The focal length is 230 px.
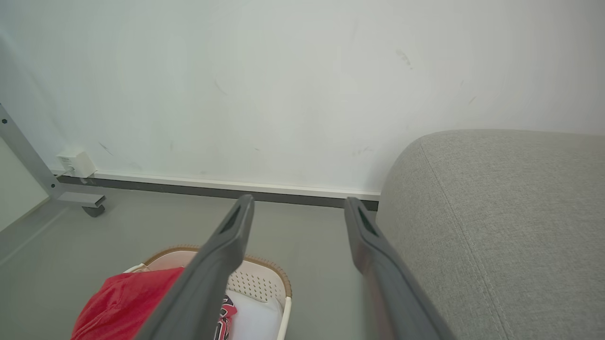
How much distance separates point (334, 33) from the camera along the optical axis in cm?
46.7

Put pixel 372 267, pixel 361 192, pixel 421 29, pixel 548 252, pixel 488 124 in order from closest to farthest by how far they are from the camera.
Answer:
pixel 372 267
pixel 548 252
pixel 421 29
pixel 488 124
pixel 361 192

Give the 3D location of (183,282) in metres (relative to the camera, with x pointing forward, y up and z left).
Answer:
(0.067, -0.027, 0.036)

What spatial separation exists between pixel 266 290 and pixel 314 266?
0.532 feet

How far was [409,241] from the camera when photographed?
1.043ft

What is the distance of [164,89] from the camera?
1.984 feet

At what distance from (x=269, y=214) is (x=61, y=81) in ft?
2.44

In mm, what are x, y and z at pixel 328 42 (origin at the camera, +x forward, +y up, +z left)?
(479, 311, -53)

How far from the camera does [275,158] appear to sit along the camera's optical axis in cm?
68.5

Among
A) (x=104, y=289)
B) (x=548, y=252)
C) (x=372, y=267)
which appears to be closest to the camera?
(x=372, y=267)

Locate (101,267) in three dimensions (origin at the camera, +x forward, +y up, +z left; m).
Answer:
(0.617, -0.215, 0.562)

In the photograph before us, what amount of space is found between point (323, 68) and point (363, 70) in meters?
0.09

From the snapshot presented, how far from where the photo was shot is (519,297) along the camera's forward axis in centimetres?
18.1

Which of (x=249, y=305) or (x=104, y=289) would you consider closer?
(x=104, y=289)

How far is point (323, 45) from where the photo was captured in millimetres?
483

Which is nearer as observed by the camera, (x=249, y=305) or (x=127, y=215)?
(x=249, y=305)

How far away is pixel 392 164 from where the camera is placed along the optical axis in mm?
632

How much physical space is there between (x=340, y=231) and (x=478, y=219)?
17.82 inches

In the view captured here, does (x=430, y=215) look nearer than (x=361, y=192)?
Yes

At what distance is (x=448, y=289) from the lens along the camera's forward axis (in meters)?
0.23

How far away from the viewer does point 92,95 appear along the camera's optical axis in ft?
2.14

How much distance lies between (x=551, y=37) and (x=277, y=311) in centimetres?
75.1

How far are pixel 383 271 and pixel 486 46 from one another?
23.01 inches
